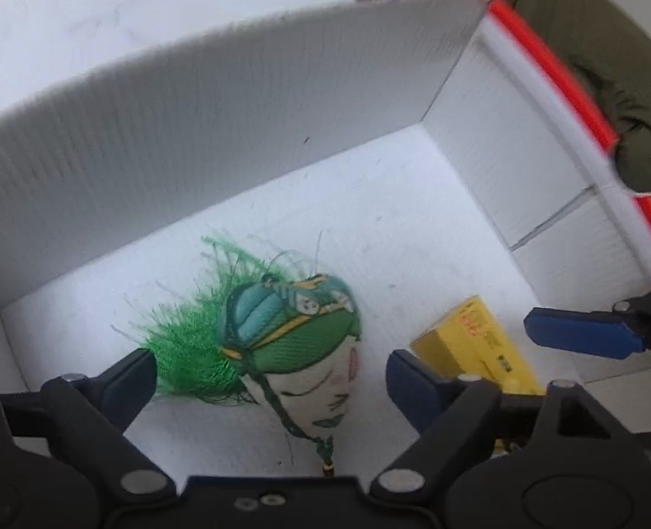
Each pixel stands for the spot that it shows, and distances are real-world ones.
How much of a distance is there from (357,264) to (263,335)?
0.099 m

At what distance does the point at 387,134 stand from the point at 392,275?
0.092m

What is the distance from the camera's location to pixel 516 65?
187mm

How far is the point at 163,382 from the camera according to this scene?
182 mm

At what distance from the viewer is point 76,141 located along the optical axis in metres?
0.124

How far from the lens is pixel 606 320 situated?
14.6cm

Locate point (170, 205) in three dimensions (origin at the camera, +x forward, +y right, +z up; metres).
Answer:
(0.195, -0.072, 0.027)

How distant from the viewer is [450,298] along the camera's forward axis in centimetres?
23.4

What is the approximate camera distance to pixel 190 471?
171 mm

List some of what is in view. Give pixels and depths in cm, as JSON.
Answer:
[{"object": "carton", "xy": [483, 341], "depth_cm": 19.4}, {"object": "white box", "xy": [179, 129], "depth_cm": 15.3}, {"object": "white table", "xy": [20, 30], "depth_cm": 23.5}]

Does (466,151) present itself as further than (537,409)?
Yes

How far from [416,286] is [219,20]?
228 mm

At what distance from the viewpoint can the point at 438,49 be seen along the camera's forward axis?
0.657ft

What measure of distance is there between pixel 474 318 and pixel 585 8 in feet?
1.720

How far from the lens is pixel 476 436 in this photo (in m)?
0.080

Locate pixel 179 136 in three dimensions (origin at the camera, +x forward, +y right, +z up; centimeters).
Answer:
(15.7, -5.6, 4.9)

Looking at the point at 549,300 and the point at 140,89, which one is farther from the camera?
the point at 549,300

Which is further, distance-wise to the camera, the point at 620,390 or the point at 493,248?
the point at 493,248
